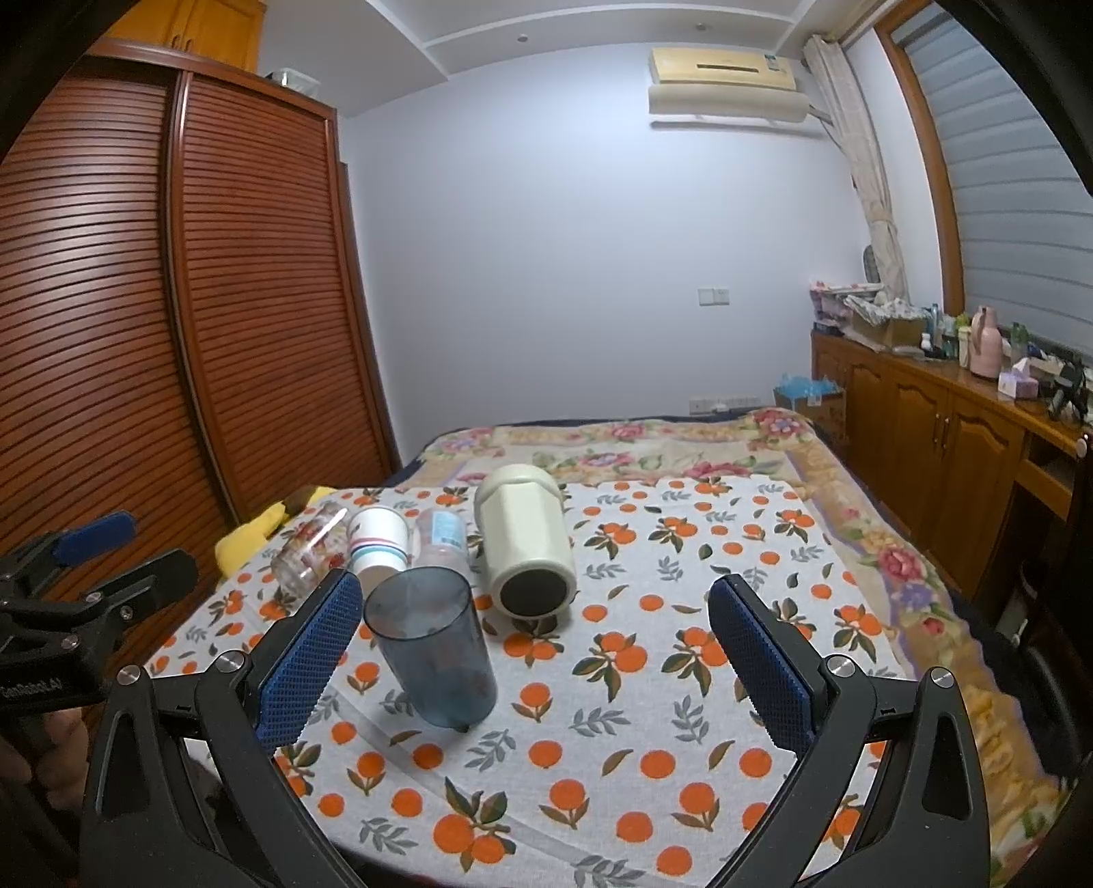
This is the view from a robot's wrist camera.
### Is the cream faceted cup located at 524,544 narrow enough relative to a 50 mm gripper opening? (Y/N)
N.

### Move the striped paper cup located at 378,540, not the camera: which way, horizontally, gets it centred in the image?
right

